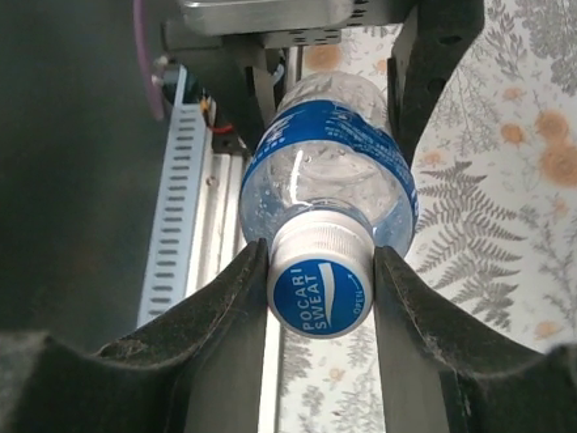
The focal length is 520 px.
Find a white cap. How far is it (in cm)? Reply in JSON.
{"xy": [321, 253], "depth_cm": 13.5}
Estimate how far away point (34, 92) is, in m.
0.574
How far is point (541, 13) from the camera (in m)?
0.546
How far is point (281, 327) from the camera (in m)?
0.446
